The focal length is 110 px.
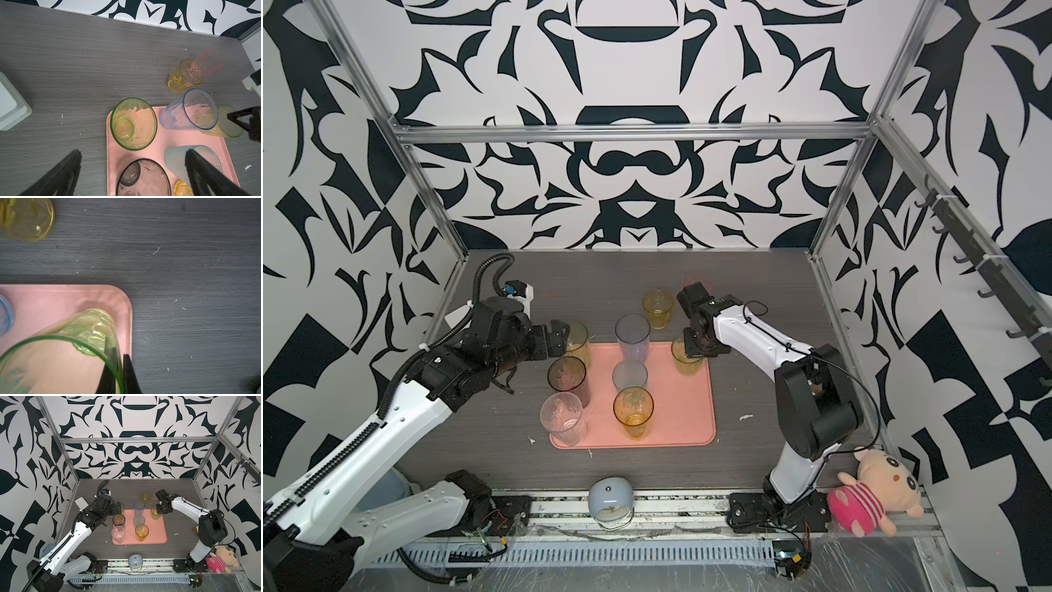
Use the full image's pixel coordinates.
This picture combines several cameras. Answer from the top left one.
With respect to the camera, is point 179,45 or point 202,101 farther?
point 179,45

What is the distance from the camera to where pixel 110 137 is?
0.30 metres

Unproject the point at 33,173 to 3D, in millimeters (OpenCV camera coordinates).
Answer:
(-216, 156, 253)

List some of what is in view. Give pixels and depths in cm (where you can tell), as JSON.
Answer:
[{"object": "yellow glass", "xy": [185, 76]}, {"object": "pink glass", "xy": [209, 59]}, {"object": "desk", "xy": [73, 67], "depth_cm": 34.6}]

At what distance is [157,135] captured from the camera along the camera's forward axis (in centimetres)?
33.4

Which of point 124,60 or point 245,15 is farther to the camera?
point 245,15

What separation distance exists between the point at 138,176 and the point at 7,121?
0.32 meters

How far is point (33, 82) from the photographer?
308mm

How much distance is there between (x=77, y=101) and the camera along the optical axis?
0.32 metres

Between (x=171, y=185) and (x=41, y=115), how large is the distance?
38.6 cm

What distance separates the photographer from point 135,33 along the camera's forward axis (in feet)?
1.47

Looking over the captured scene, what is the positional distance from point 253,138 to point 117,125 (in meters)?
0.32

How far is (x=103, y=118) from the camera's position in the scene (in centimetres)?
31.8

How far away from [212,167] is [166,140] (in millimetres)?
279

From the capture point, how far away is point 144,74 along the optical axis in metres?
0.40

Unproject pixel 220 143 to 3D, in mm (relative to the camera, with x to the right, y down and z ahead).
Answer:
(304, 143, 369)

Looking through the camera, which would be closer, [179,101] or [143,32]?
[179,101]

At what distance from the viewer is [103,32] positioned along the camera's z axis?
1.356 feet
